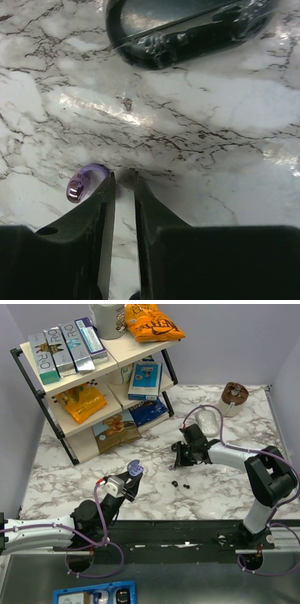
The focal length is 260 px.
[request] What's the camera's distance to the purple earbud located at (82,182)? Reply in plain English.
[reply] Roughly 6.0 inches.
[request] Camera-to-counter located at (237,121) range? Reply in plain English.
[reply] It's 4.9 inches away.
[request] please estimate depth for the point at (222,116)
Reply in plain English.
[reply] 4.9 inches from the camera.
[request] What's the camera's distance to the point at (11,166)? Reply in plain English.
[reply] About 7.0 inches from the camera.
